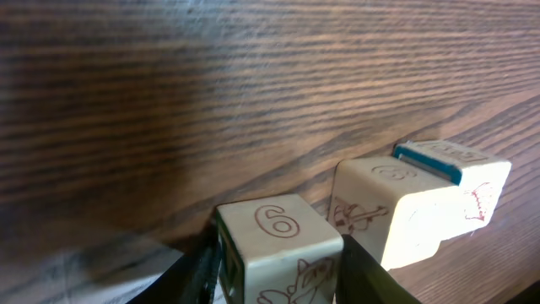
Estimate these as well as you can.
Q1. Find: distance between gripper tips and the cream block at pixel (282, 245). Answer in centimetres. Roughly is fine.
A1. 2 centimetres

